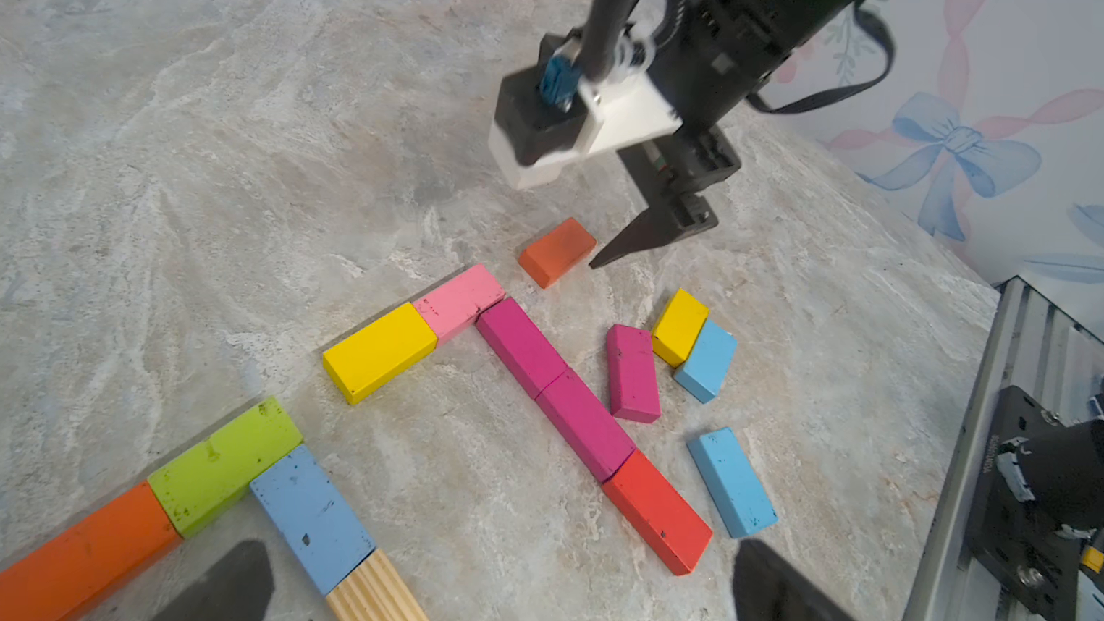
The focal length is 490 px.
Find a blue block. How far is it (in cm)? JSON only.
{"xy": [328, 538], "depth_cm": 22.6}
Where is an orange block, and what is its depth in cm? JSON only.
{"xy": [53, 587], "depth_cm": 19.1}
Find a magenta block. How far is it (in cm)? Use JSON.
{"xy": [627, 342], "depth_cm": 33.9}
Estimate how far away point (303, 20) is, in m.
0.447
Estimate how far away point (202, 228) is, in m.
0.310
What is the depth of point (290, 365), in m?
0.279
